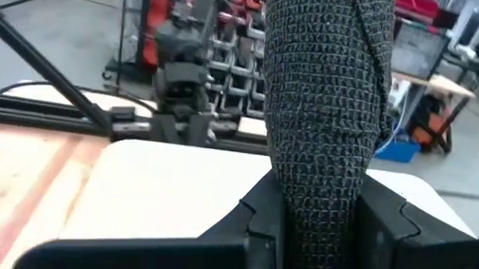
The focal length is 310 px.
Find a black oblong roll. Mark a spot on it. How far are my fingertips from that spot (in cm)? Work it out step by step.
Where the fingertips would meet: at (311, 175), depth ≈ 10.9 cm
Black oblong roll: at (329, 30), depth ≈ 7.9 cm
Forward = object depth - fingertip depth = 7.9 - 10.9 = -3.0 cm
Right of the fingertips ≈ 0.2 cm
Down from the fingertips ≈ -4.2 cm
Total distance = √(forward² + right² + down²) = √((-3.0)² + 0.2² + (-4.2)²) = 5.2 cm
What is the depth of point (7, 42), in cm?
49.8
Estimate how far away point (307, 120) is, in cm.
7.9
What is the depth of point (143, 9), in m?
2.14
